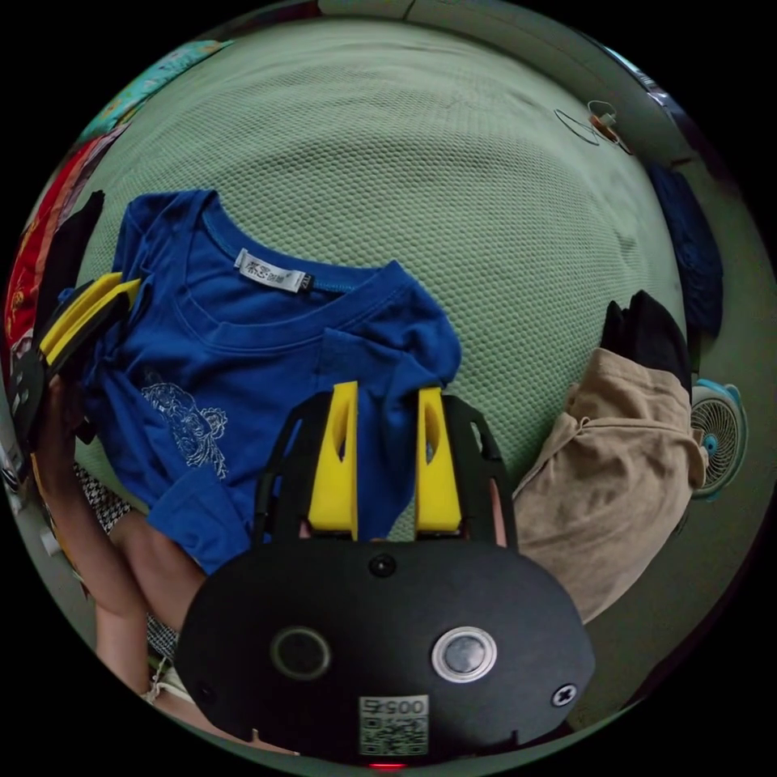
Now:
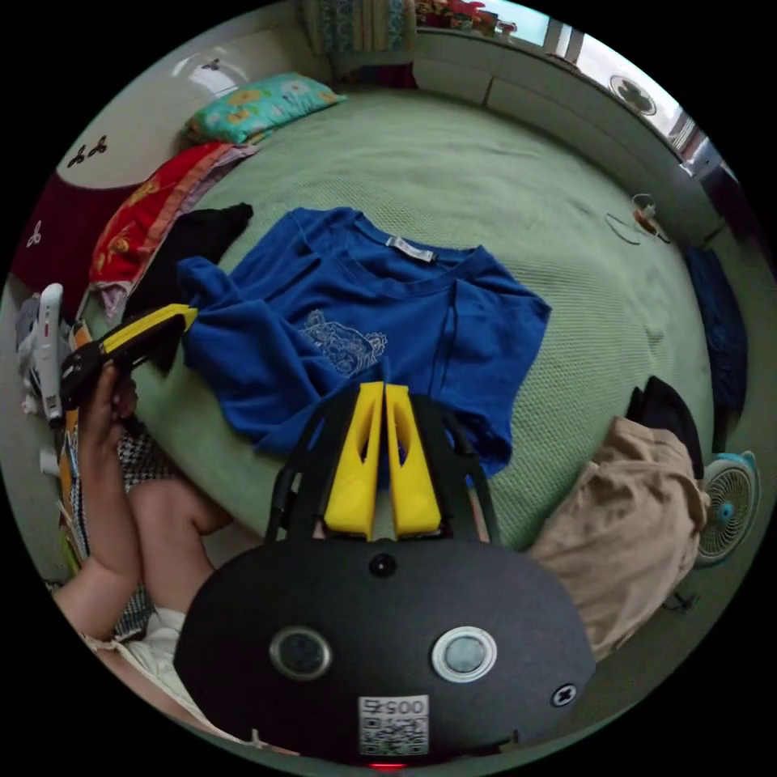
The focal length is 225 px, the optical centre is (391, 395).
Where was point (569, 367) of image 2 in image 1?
[523, 277]
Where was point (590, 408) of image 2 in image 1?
[557, 332]
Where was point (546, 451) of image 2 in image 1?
[500, 400]
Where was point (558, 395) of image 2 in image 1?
[511, 318]
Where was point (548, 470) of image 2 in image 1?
[505, 425]
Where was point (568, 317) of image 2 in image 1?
[516, 210]
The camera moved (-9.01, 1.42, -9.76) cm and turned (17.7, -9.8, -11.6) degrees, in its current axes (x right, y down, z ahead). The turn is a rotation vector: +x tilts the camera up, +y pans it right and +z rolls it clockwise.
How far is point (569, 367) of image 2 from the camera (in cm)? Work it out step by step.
In image 1: (523, 277)
Lens distortion: too large to triangulate
Depth ≈ 30.8 cm
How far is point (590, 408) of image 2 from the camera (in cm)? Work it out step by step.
In image 1: (557, 332)
Lens distortion: too large to triangulate
Depth ≈ 29.6 cm
